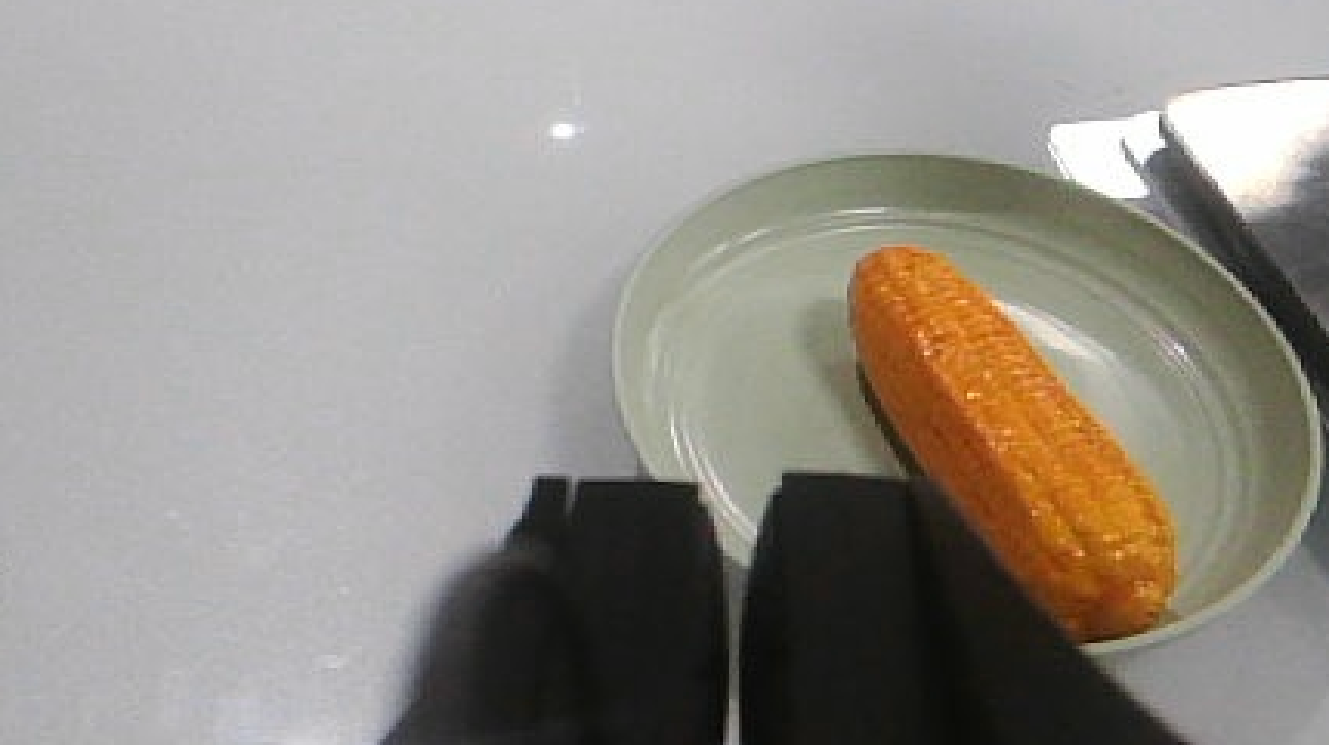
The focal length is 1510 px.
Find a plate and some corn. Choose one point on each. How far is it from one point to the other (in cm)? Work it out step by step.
Plate: at (737, 357), depth ≈ 44.8 cm
Corn: at (1036, 474), depth ≈ 37.3 cm
Difference across the image ≈ 7.7 cm
Depth difference = 44.8 − 37.3 = 7.5 cm
Distance = √(difference across the image² + depth difference²) = √(7.7² + 7.5²) = 10.7 cm
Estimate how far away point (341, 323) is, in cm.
45.7
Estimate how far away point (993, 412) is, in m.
0.391
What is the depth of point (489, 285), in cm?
47.5
